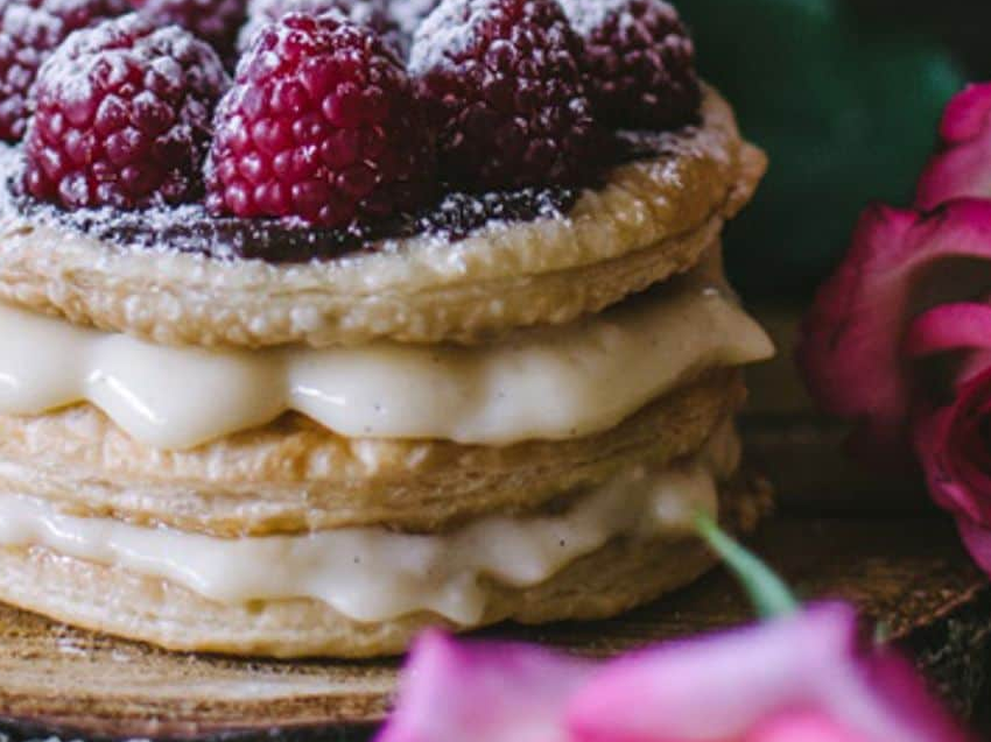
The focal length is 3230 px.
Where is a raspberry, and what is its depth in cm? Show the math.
Pixel: (320, 128)
Edge pixels: (215, 133), (426, 127)
Span in the image = sqrt((426 - 215)^2 + (133 - 127)^2) = 211 px
Real span: about 2.0 cm
Depth = focal length * real span / span in the image = 3230 * 2.0 / 211 = 30.6 cm
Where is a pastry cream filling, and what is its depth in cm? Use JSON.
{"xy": [358, 377], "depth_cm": 30.9}
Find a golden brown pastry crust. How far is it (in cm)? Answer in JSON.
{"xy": [346, 285], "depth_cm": 30.1}
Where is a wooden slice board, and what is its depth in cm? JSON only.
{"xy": [32, 686], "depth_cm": 30.5}
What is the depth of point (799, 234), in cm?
39.7
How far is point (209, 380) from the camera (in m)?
0.310
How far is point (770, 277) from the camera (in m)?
0.401
